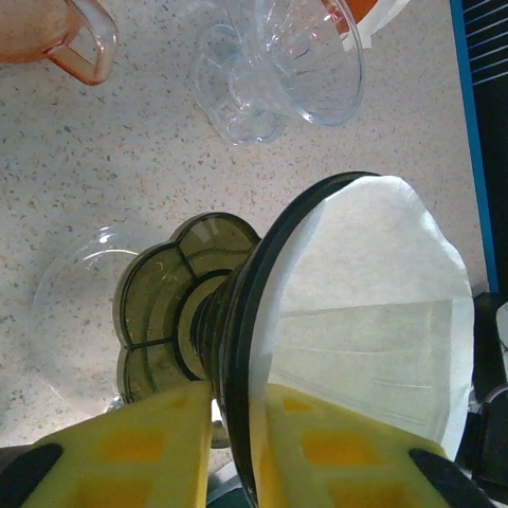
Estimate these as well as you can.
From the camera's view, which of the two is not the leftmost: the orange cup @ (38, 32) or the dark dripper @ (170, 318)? the dark dripper
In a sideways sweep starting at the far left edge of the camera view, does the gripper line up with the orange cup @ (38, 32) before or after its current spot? before
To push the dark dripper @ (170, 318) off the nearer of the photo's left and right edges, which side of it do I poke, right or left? right
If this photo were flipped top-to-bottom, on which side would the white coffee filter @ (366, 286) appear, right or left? right
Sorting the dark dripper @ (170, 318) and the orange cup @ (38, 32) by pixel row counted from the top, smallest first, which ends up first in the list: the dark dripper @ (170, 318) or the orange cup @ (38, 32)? the orange cup
